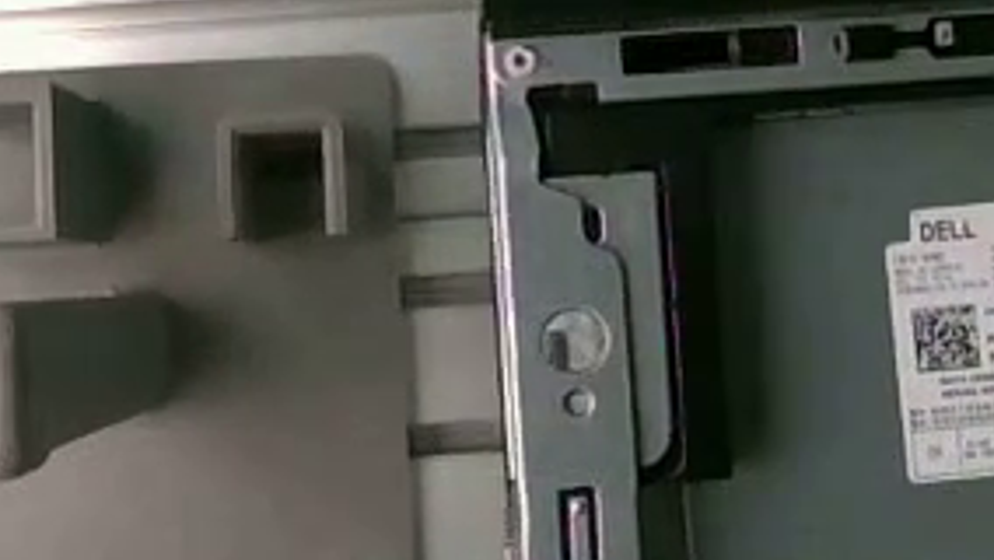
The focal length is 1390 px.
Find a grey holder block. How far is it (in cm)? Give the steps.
Location: (54, 131)
Edges: (26, 93), (40, 243)
Span in pixels = √((40 − 26)² + (243 − 93)²) = 151 px
Actual span ≈ 3.7 cm
Depth = focal length × actual span / span in pixels = 1390 × 3.7 / 151 = 34.1 cm
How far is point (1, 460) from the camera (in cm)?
22.6
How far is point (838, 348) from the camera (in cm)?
21.6
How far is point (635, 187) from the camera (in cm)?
20.4
